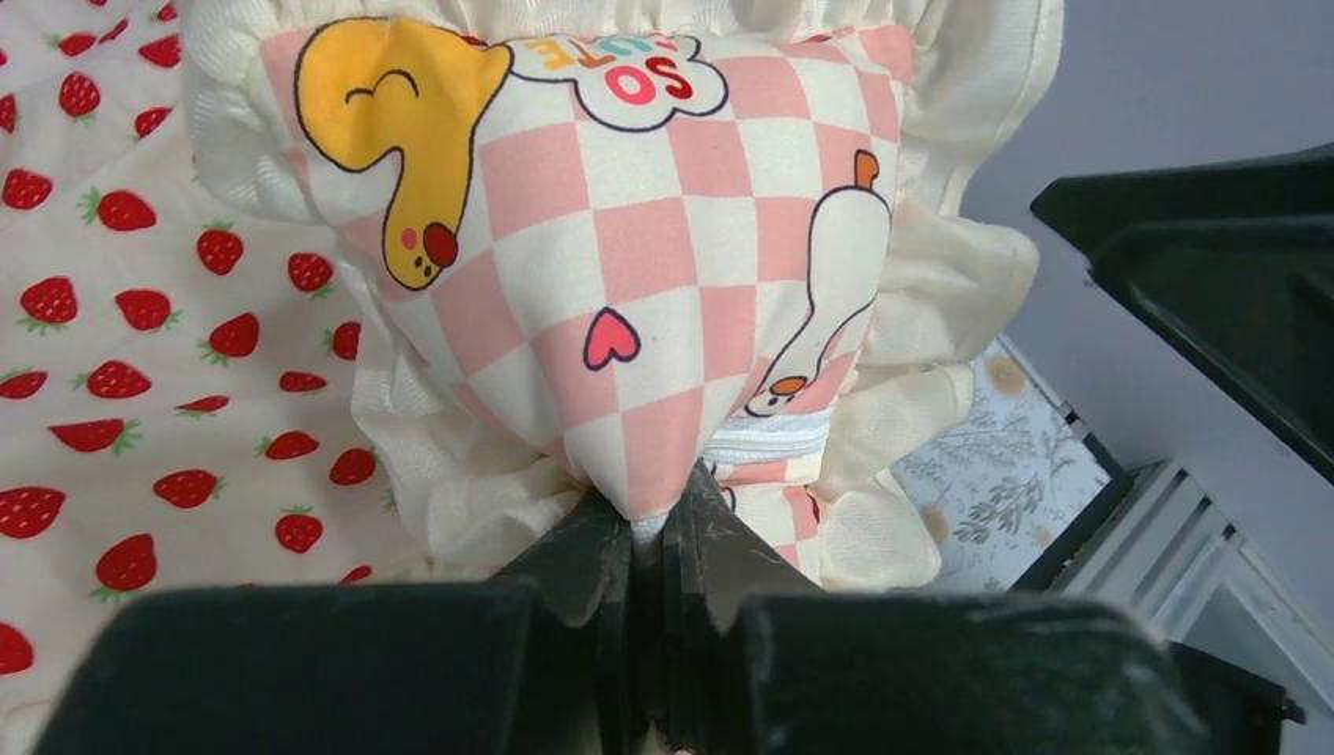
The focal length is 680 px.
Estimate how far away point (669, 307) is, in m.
0.106
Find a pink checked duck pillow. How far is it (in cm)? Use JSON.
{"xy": [604, 197], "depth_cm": 10.4}
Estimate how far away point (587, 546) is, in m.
0.090
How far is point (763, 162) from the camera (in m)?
0.122
